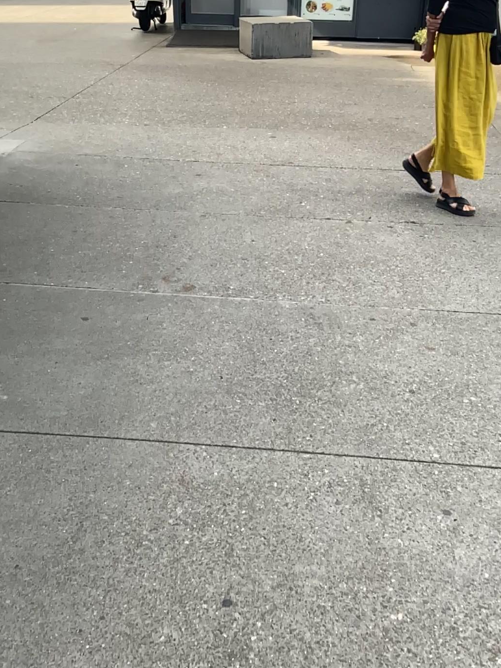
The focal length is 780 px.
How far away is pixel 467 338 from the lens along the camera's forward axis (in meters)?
3.09

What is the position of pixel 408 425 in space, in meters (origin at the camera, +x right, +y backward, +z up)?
(0.51, -2.53, -0.30)

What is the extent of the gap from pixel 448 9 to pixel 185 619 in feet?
11.3

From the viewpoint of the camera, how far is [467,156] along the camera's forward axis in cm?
428

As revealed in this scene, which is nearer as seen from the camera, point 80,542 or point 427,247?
point 80,542

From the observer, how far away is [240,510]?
214 cm

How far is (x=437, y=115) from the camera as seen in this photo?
4.27 metres

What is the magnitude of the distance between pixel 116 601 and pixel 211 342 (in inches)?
53.1

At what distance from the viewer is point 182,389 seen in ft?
8.88

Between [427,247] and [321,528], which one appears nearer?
[321,528]

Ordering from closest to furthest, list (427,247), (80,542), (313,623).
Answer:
(313,623), (80,542), (427,247)

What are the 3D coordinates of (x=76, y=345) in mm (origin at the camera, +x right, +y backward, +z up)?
(-668, -2985, -45)

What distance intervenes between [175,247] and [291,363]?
1.30 meters

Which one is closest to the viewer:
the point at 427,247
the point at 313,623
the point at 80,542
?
the point at 313,623

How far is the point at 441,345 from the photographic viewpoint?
3.03m

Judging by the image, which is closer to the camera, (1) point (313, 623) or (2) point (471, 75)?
(1) point (313, 623)

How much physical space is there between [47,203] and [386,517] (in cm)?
311

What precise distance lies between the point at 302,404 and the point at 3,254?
6.32 feet

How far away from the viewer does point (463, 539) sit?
2043 millimetres

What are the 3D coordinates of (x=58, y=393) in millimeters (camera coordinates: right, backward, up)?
(-660, -2671, -203)

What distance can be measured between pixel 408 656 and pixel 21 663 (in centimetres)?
84

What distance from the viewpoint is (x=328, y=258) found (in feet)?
12.6

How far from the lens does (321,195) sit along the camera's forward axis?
471cm
